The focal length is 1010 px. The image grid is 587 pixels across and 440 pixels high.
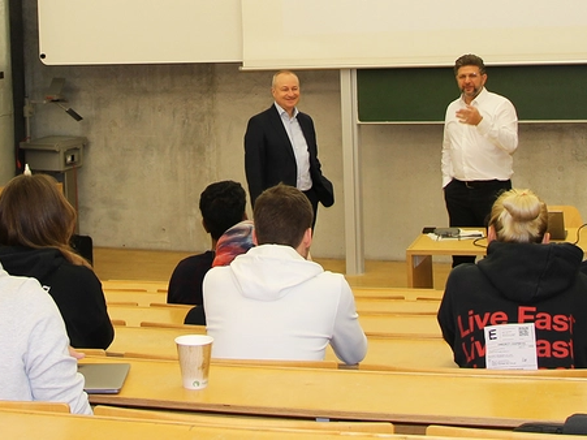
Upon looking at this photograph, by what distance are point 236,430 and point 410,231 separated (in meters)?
6.52

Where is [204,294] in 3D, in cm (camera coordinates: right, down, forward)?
(-28, 24, 318)

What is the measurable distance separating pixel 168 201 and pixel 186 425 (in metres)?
7.11

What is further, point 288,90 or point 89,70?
point 89,70

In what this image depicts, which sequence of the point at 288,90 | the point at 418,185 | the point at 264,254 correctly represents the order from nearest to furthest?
the point at 264,254 → the point at 288,90 → the point at 418,185

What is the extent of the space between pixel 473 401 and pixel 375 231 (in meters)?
6.11

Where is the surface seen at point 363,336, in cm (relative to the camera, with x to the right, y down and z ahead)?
(21, 36, 308)

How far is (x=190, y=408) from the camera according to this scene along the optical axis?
243 centimetres

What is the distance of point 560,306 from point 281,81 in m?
3.87

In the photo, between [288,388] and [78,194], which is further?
[78,194]

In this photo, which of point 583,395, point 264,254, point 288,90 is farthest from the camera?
point 288,90

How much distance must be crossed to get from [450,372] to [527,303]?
0.48 metres

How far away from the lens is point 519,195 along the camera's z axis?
330 centimetres

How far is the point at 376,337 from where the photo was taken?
3.67m

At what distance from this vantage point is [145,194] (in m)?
9.10

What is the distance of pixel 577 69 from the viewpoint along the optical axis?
719 centimetres

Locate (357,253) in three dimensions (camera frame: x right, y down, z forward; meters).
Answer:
(0.50, 0.26, 7.97)

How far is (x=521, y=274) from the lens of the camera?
302 cm

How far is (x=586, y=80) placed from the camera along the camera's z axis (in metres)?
7.20

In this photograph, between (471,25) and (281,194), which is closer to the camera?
(281,194)

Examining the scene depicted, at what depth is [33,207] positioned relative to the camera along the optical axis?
11.1ft

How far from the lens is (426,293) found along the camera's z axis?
17.5 ft

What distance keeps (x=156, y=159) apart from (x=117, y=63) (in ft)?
3.47
